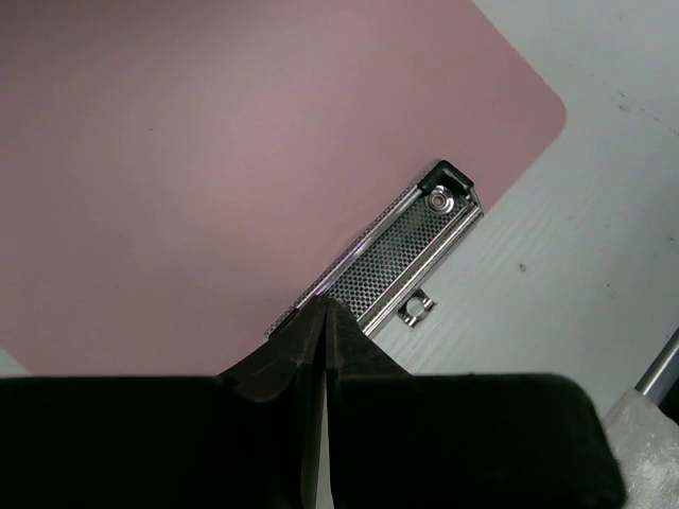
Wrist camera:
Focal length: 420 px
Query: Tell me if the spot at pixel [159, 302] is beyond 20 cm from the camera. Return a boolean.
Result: False
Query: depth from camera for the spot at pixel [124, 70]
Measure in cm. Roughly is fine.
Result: The distance between the lens and the spot at pixel [124, 70] is 15 cm.
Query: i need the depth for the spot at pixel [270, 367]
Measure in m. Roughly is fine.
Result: The spot at pixel [270, 367] sits 0.08 m from the camera.
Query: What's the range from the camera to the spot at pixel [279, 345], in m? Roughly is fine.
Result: Measured from the camera, the spot at pixel [279, 345] is 0.10 m away.
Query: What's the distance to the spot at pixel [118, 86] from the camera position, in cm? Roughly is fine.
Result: The camera sees the spot at pixel [118, 86] at a depth of 15 cm.
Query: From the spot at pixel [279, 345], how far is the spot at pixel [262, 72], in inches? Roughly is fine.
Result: The spot at pixel [279, 345] and the spot at pixel [262, 72] are 4 in apart.
